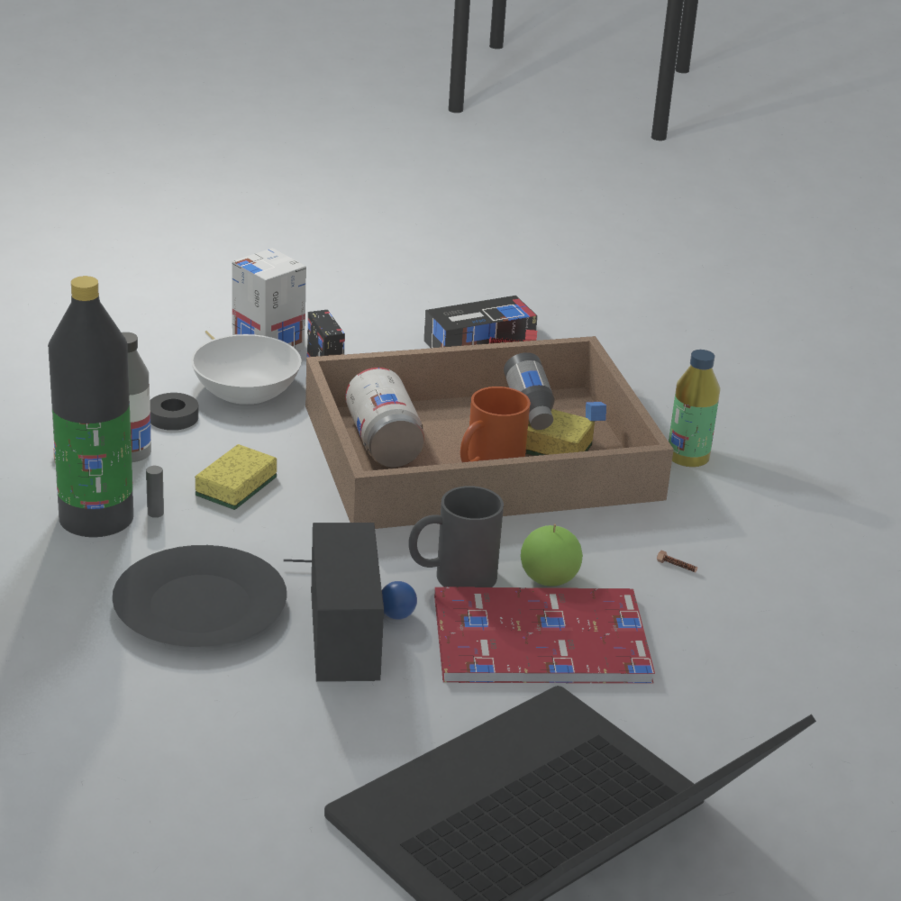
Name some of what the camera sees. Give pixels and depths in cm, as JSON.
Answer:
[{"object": "cylinder", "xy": [155, 491], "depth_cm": 217.3}, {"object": "ball", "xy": [398, 600], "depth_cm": 202.1}]

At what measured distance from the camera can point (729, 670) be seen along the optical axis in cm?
200.2

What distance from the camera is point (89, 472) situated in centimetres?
210.3

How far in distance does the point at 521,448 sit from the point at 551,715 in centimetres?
48.4

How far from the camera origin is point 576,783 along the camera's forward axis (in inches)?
71.32

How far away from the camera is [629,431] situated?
236.3 centimetres

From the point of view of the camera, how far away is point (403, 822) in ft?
5.747

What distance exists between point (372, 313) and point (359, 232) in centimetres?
28.1

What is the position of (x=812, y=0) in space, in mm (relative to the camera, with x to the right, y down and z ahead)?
(813, -1011, 4119)

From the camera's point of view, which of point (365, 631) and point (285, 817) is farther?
point (365, 631)

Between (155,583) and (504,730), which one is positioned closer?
(504,730)

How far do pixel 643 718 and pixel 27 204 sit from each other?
1501mm

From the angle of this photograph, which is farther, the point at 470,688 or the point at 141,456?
the point at 141,456

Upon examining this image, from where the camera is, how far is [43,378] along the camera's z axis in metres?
2.462

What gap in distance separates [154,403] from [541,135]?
1198mm

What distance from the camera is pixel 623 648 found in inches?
78.84

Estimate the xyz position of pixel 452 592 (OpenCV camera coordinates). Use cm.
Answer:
(0.3, 16.0, 207.3)

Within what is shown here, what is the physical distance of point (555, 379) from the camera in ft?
8.212
